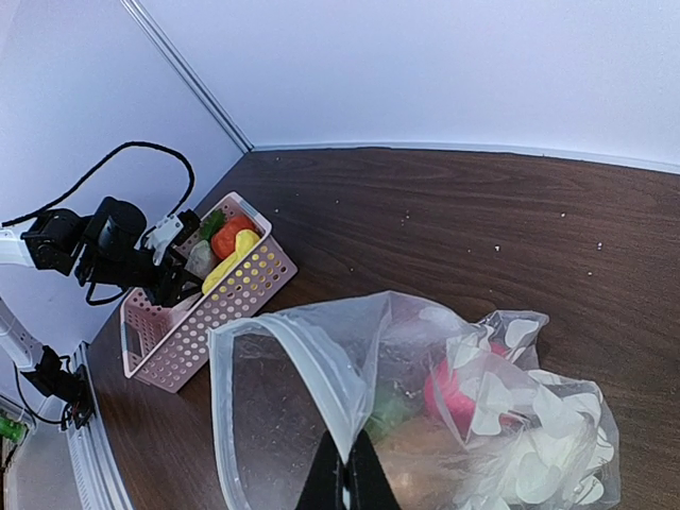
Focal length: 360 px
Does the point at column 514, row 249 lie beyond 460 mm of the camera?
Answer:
no
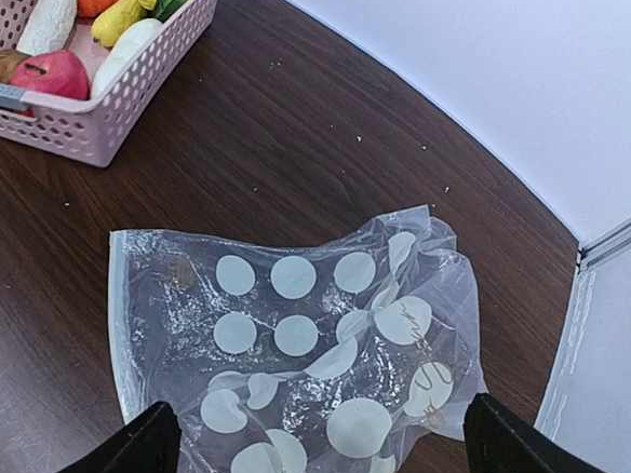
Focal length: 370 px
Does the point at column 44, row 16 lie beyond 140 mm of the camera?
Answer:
yes
